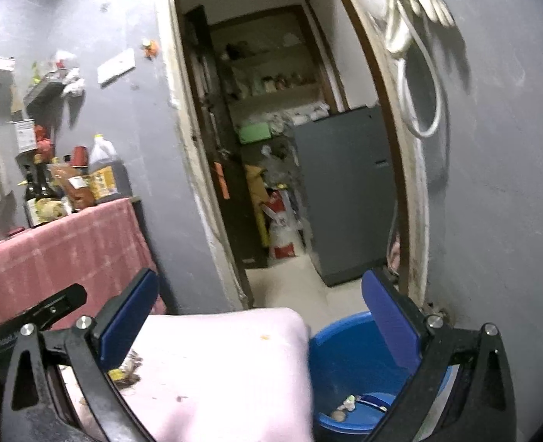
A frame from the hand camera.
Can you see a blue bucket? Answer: yes
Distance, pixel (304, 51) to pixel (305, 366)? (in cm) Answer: 214.1cm
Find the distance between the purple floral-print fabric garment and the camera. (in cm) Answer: no purple floral-print fabric garment in view
